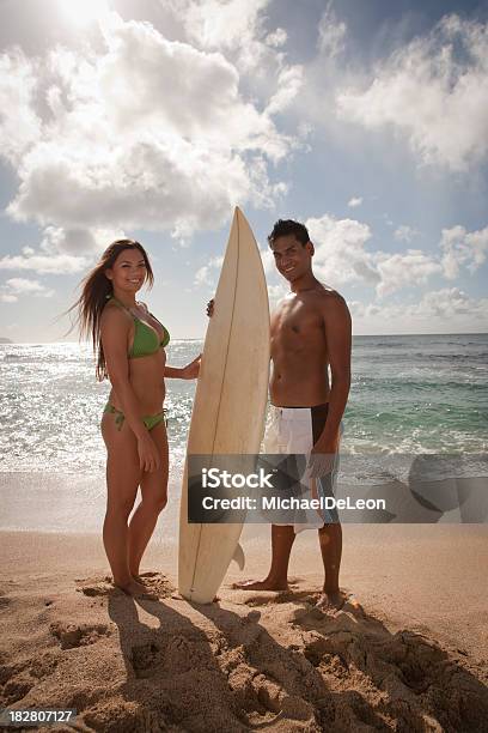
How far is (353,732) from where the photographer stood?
63.5 inches

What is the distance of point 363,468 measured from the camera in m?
6.62

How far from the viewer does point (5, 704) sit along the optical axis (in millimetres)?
1682

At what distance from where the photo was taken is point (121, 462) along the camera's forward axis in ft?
8.45

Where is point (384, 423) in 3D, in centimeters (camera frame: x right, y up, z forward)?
(306, -124, 1080)

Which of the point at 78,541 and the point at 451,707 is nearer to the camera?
the point at 451,707

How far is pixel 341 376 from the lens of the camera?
2.67 meters

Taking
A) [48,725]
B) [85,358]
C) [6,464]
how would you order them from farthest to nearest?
[85,358]
[6,464]
[48,725]

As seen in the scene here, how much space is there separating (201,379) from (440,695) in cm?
189

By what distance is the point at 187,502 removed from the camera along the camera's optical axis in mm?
2904

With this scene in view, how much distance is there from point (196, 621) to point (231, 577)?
913 mm

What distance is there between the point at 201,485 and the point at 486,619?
5.32ft

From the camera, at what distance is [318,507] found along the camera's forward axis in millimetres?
2691

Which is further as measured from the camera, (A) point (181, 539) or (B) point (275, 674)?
(A) point (181, 539)

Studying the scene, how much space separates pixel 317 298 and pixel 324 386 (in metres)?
0.50

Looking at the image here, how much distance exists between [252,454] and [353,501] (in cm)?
289

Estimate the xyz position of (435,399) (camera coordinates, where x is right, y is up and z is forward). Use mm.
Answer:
(5373, -921, 13906)

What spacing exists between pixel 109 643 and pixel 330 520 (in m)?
1.27

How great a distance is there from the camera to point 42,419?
424 inches

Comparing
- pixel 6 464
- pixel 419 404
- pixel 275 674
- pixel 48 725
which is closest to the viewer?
pixel 48 725

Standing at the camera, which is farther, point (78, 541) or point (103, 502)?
point (103, 502)

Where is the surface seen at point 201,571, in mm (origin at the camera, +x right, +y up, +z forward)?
(-230, -1113, 2697)

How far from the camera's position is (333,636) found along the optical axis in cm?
217
